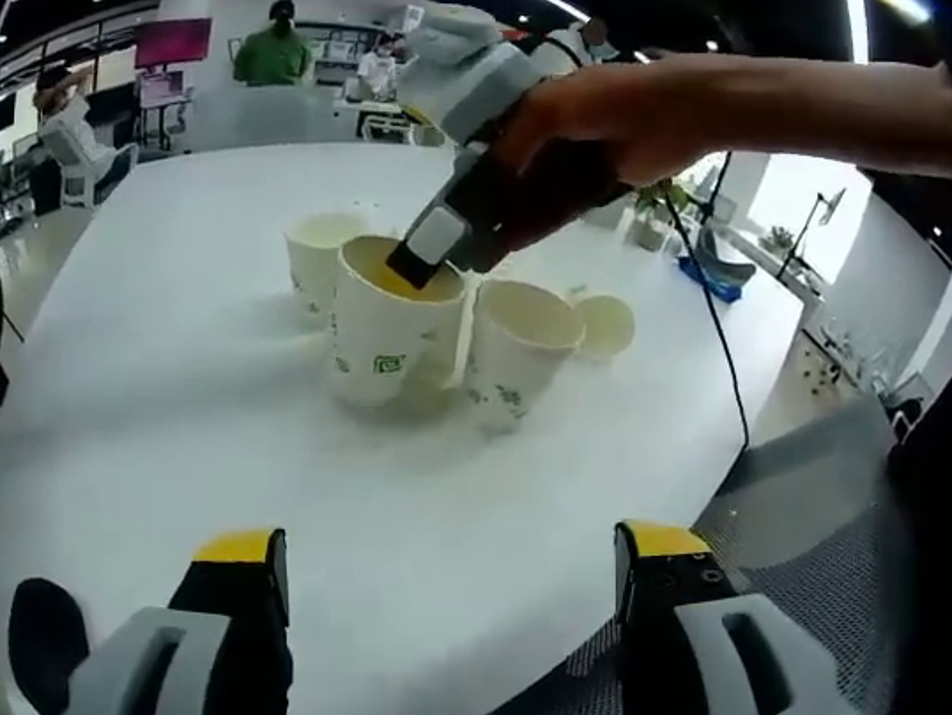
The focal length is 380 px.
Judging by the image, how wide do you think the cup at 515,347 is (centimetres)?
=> Approximately 6.1 centimetres.
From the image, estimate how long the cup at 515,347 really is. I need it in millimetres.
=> Approximately 105 millimetres.
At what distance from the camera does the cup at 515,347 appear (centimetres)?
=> Approximately 21.9 centimetres.
